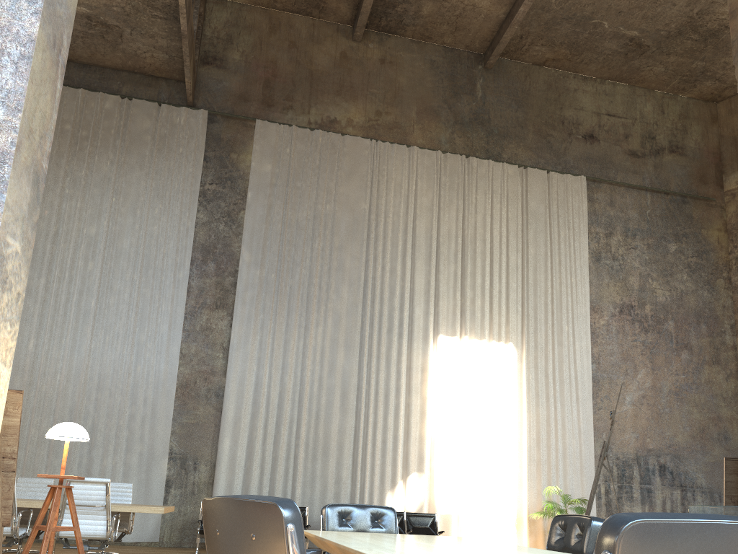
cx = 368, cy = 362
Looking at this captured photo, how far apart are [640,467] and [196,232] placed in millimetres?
10614

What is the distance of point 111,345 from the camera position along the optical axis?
11.7 meters

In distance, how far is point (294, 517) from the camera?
7.01 feet

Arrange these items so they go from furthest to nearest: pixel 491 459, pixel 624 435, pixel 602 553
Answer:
pixel 624 435, pixel 491 459, pixel 602 553

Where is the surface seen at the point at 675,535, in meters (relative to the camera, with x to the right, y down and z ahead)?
(0.66, 0.37, 1.36)

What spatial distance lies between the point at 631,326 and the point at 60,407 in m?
12.1

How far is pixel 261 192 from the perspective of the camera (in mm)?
12978

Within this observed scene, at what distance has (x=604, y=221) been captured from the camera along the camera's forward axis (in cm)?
1493

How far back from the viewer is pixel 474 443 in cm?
1287

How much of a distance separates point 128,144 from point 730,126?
14.5 metres

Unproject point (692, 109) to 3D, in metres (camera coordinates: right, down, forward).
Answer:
(8.32, -6.50, 16.26)

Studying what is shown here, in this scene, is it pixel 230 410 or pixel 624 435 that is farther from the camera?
pixel 624 435

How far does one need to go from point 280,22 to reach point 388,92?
2.83 m

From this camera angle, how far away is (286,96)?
13744mm

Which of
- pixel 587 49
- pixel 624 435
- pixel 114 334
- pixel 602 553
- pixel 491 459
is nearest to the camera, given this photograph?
pixel 602 553

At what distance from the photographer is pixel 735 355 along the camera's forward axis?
14971 mm

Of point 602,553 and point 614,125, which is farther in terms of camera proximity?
point 614,125

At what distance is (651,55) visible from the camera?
1493 centimetres

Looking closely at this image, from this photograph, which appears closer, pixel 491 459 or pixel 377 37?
pixel 491 459

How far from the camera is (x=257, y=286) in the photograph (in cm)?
1252

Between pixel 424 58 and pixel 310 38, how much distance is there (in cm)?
268

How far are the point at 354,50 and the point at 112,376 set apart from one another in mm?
8975

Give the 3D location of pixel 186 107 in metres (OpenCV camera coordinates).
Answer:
(-3.76, -5.26, 13.05)
